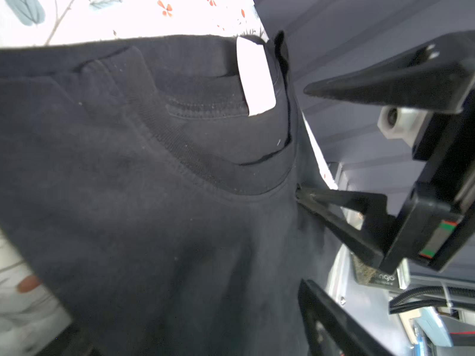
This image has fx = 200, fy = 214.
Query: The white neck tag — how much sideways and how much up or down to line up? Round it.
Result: Right 3 centimeters; up 9 centimeters
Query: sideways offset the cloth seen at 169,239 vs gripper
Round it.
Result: Left 2 centimeters
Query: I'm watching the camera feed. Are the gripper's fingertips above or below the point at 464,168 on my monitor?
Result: Below
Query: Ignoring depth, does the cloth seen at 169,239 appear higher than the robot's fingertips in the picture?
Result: Yes
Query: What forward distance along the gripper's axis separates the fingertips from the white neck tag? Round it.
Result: ~10 centimeters
